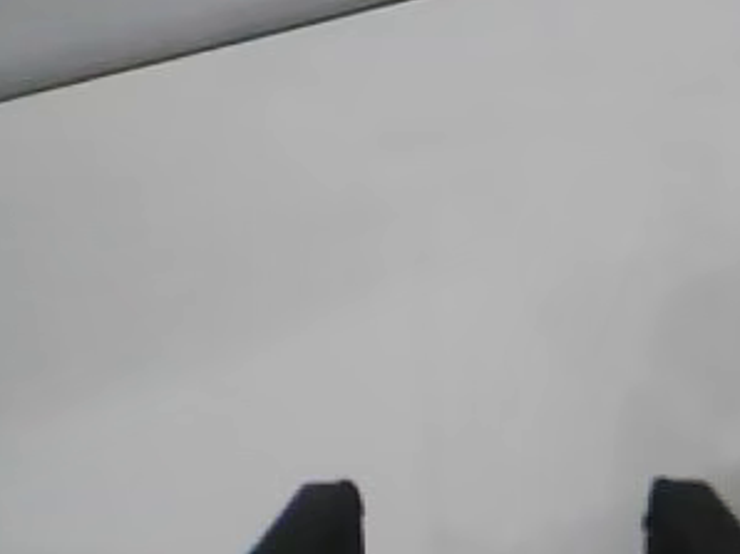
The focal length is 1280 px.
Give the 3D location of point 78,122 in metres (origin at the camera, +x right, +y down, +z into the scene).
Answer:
(-0.073, -0.039, 0.338)

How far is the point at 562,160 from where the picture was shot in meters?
0.346

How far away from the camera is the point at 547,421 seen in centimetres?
31.8

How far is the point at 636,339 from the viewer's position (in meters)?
0.328

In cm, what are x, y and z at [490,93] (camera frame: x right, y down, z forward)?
(3.3, -5.1, 35.3)

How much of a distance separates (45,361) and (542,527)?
0.408 ft

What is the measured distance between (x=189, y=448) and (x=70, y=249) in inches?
2.30

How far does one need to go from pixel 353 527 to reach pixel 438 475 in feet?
0.666

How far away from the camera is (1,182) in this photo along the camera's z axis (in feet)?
1.084

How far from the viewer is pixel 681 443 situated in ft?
1.045

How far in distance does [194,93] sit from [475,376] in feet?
0.344

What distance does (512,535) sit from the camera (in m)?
0.307

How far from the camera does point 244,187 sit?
0.336m

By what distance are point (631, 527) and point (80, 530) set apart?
129 millimetres

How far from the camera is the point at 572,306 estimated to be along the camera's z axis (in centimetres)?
33.0

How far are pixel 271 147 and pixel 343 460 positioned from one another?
85mm

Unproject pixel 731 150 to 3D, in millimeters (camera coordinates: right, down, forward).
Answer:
(101, -36, 352)

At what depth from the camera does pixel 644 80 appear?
14.11 inches
